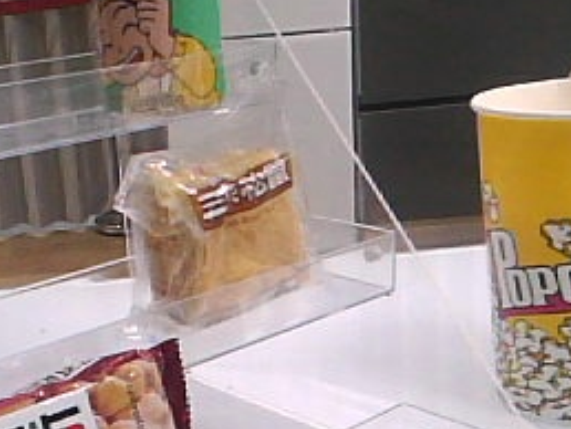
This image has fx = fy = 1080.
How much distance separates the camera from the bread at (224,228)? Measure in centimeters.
48.7 centimeters

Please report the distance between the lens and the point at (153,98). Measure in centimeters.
54.4 centimeters

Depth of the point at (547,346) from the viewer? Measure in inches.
24.1 inches

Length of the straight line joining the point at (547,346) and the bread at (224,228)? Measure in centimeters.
22.1 centimeters

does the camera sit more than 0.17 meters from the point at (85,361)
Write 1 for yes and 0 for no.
1

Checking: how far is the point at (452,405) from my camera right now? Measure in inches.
25.8 inches

